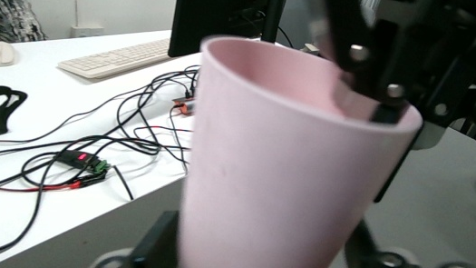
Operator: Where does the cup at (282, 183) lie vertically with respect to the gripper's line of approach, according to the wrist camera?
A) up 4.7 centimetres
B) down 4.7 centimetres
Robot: A
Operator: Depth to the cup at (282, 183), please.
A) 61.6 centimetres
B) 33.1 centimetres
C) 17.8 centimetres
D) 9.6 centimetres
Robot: D
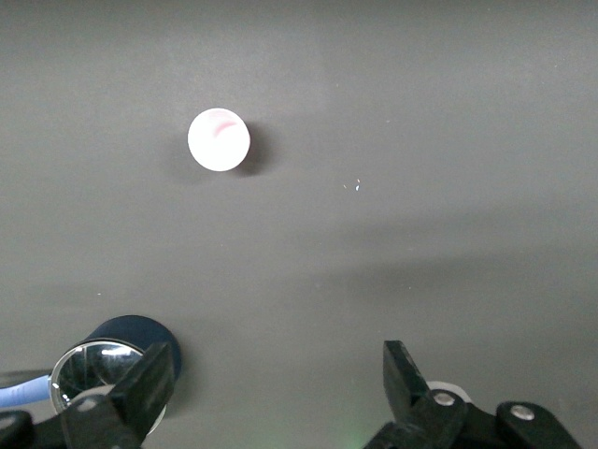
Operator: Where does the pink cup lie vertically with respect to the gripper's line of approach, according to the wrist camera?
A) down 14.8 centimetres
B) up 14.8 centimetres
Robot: B
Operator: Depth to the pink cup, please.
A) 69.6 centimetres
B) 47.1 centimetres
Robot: B
